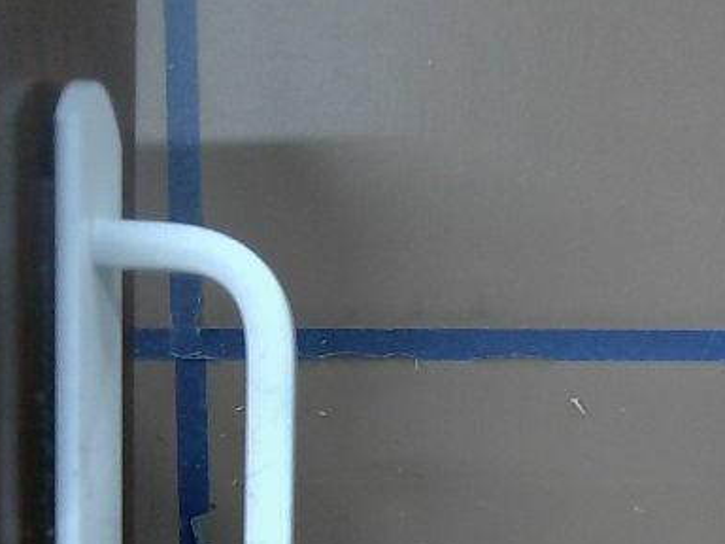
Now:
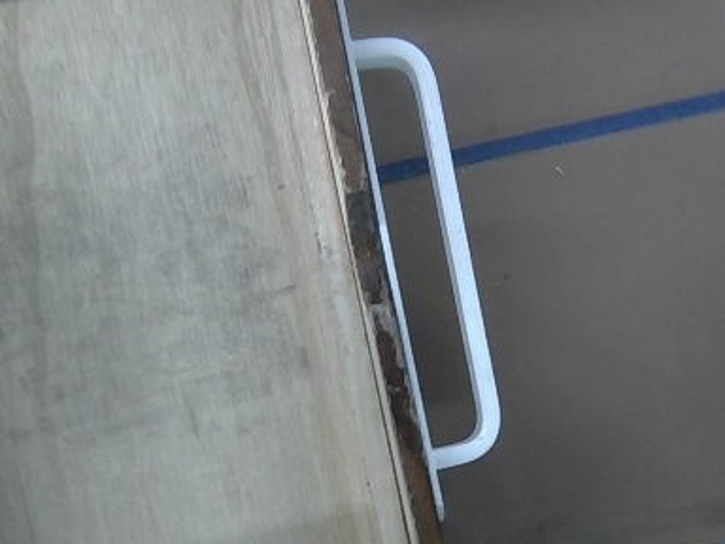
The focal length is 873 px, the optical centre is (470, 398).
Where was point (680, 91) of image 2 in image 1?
out of view
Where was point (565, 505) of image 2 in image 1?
out of view
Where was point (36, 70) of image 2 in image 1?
out of view
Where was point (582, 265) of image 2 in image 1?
out of view
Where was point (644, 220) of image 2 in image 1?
[700, 517]
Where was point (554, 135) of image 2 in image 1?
[581, 342]
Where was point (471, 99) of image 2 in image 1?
[454, 250]
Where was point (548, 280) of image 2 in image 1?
out of view
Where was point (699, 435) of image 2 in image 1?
out of view
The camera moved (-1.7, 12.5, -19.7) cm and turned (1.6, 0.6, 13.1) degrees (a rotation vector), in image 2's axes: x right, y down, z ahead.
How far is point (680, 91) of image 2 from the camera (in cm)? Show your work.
Match in image 1: out of view, so can't triangulate
Depth by eye ≈ 47.1 cm
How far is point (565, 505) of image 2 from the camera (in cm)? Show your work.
Match in image 1: out of view, so can't triangulate
Depth by eye ≈ 47.9 cm
